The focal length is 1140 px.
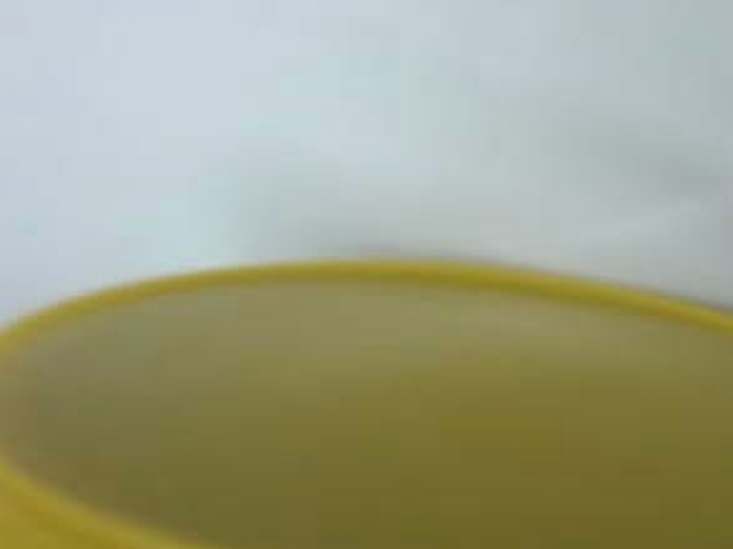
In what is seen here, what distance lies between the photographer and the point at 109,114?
136 millimetres

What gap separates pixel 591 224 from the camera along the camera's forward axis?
118mm

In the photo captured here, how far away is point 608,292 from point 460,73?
0.03 metres

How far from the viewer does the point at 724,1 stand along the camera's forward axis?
0.11 m

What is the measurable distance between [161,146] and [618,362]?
2.29 inches

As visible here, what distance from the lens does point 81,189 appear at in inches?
5.45

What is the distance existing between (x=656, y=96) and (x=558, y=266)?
0.02m

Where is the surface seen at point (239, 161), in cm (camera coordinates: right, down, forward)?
(-1.4, -1.3, 13.1)

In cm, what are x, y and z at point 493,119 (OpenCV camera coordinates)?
(1.3, -1.6, 12.0)

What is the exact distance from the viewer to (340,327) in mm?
117

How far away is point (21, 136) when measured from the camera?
0.14 metres

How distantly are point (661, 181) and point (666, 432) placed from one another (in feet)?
0.09

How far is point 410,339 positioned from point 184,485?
28 mm

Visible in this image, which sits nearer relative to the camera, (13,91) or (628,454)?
(628,454)

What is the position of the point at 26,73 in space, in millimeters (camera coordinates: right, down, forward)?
(-38, -23, 138)

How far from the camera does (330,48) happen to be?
125 mm

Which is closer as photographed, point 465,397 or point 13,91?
point 465,397

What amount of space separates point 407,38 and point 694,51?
0.03m

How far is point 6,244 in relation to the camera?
143 millimetres

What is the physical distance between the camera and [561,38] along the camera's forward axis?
4.55 inches
